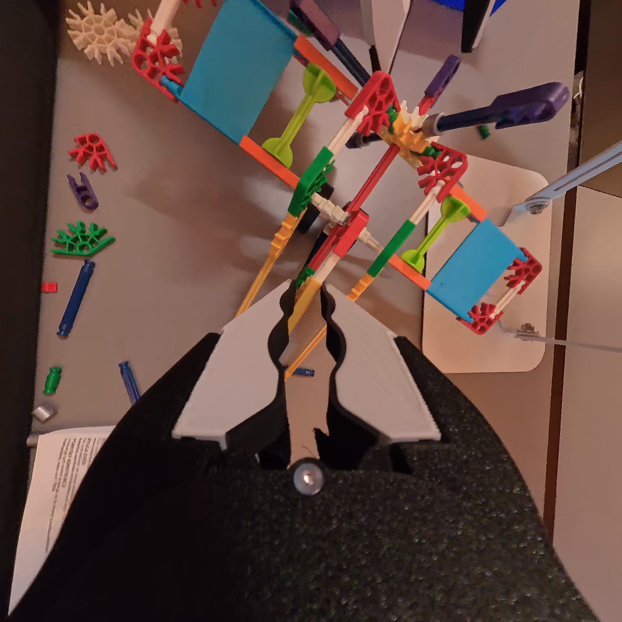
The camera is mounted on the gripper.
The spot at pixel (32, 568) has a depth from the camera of 6 inches.
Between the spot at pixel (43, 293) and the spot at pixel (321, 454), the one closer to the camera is the spot at pixel (43, 293).
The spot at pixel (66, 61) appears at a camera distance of 7 inches.
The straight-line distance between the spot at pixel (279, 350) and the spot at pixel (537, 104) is 5 inches.
